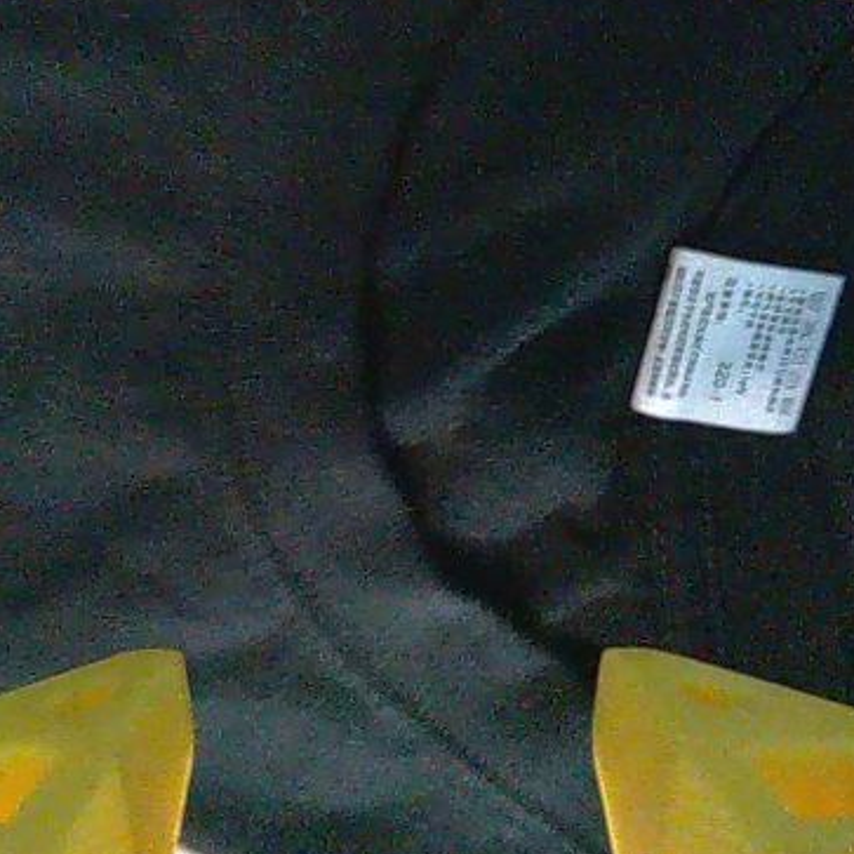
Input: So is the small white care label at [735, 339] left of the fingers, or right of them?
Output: right
